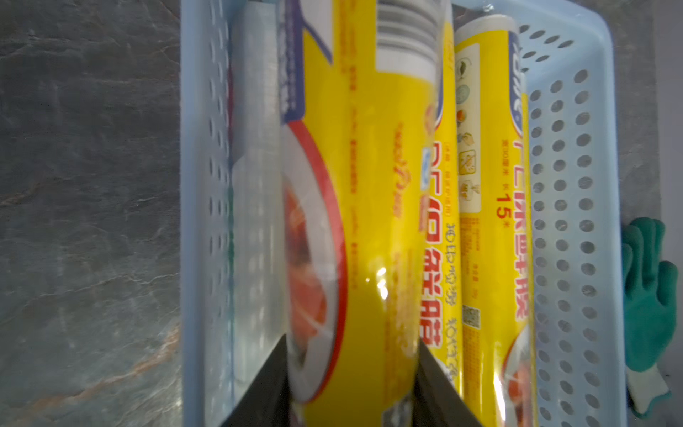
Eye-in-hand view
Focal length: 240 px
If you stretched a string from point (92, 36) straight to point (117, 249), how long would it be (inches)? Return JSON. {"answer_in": 4.6}
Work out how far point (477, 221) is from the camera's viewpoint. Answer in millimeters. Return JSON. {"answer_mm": 130}
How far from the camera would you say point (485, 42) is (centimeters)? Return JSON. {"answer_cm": 13.0}
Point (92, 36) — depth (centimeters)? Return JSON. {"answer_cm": 13.8}
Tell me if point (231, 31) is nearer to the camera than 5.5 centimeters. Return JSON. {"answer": false}
